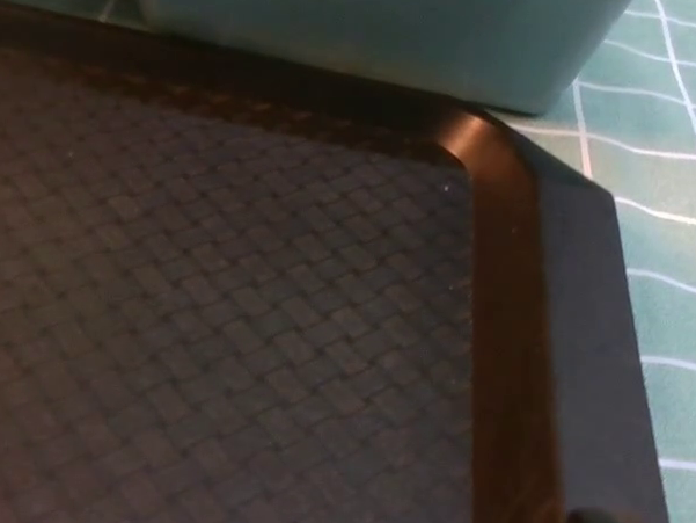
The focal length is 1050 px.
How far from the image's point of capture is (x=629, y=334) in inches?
11.20

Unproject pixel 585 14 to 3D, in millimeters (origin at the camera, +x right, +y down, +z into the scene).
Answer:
(84, -88, 381)

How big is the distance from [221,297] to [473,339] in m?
0.076

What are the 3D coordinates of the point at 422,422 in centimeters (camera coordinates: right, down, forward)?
(2.0, 4.4, 28.6)

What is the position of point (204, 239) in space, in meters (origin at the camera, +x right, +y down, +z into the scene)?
(-0.045, -0.007, 0.325)

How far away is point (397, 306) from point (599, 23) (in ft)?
0.461

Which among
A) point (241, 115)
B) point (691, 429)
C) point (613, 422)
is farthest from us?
point (241, 115)

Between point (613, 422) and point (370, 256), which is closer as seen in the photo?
point (613, 422)

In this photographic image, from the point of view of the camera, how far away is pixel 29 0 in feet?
1.373

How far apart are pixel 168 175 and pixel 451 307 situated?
102 mm

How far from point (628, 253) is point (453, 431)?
11.6 centimetres

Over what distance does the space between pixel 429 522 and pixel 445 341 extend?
66mm

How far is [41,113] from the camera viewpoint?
0.358 meters

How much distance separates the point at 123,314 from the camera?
294 millimetres

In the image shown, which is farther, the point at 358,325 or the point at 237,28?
the point at 237,28

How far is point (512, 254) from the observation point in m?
0.323

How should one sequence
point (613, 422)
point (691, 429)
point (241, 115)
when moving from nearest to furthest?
point (613, 422), point (691, 429), point (241, 115)

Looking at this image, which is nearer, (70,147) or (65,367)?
(65,367)

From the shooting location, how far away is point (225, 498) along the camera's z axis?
0.255 meters

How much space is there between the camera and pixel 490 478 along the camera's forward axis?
26.8cm

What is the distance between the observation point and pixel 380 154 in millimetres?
379

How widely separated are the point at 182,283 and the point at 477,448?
98 millimetres

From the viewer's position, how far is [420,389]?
0.295 meters
